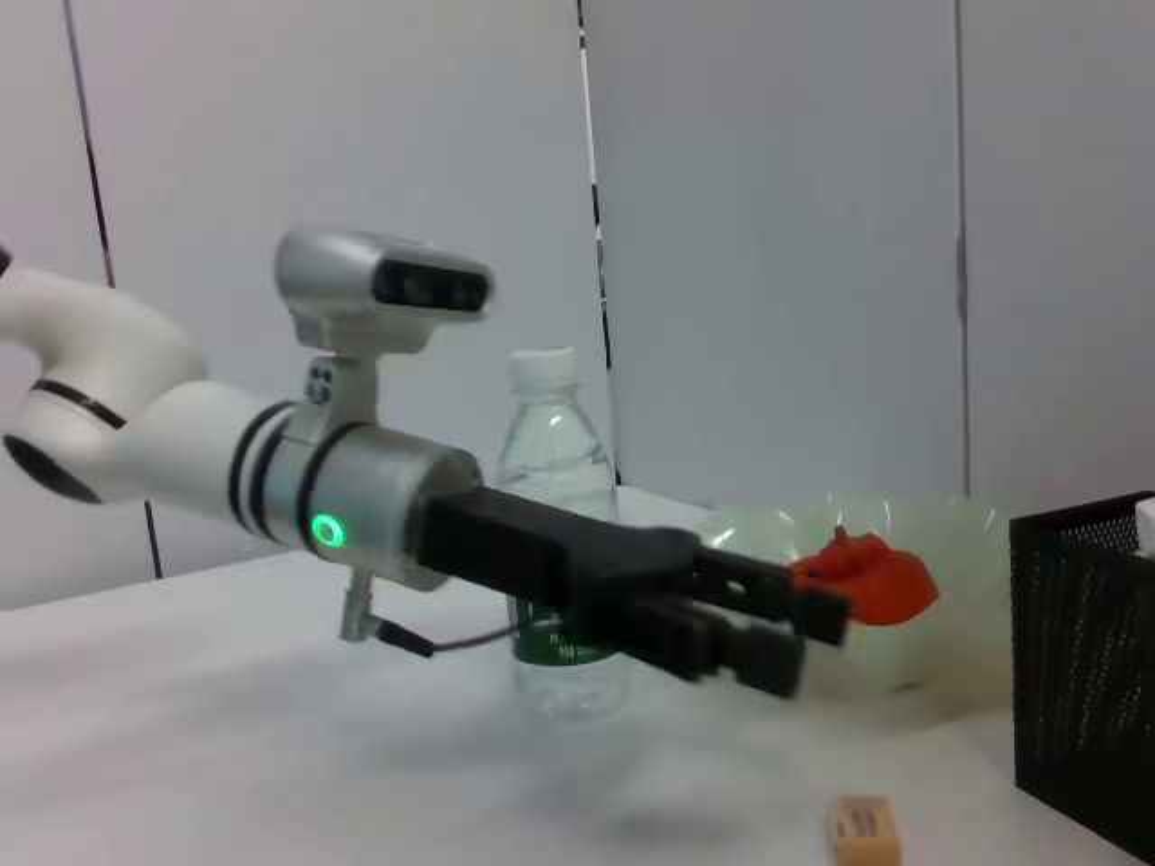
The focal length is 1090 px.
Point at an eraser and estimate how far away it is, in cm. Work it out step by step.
Location: (863, 834)
Opposite edges: (831, 830), (896, 830)
Span in the image = 896 - 831 = 65 px
True span ≈ 2.2 cm
Depth = focal length × true span / span in the image = 1090 × 2.2 / 65 = 36.9 cm
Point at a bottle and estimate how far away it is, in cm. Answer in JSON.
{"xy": [554, 460], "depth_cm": 51.3}
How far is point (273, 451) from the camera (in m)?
0.422
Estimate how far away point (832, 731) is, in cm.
49.5
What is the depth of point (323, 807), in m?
0.464
